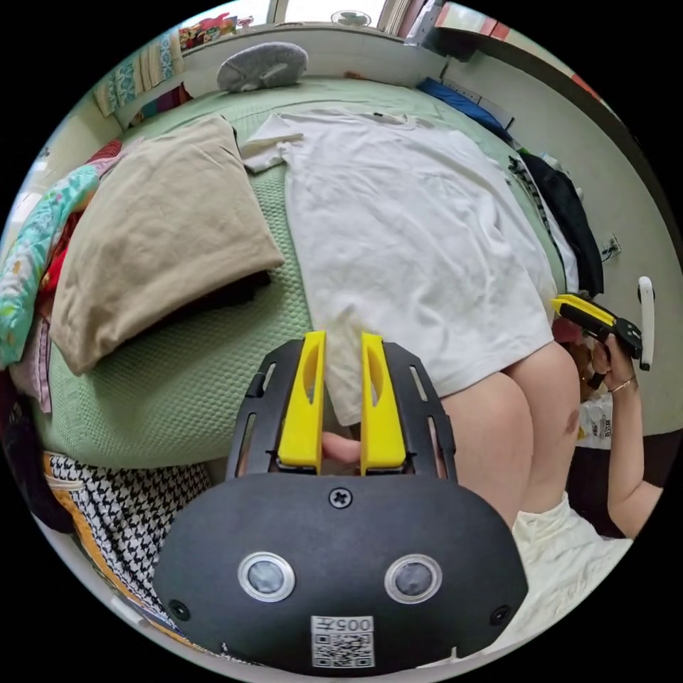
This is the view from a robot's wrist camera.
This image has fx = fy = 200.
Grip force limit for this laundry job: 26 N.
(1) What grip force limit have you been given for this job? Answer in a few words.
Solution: 26 N
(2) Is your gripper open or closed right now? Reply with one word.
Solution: Open
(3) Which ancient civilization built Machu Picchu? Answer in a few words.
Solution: The Inca
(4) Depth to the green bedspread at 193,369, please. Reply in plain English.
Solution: The distance between the lens and the green bedspread at 193,369 is 17.5 centimetres.
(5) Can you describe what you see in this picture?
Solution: A gripper with yellow jaws is held in front of a bed with a green cover, where a white T-shirt is spread out beside a folded beige garment, and a person's bare legs and a hand holding a second yellow-and-black gripper are on the right.
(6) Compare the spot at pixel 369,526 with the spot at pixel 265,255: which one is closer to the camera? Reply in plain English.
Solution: Between the spot at pixel 369,526 and the spot at pixel 265,255, the one closer to the camera is the spot at pixel 369,526.
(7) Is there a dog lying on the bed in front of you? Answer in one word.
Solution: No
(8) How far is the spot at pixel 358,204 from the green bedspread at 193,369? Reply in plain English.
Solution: The 3D distance between the spot at pixel 358,204 and the green bedspread at 193,369 comes to 28.4 centimetres.
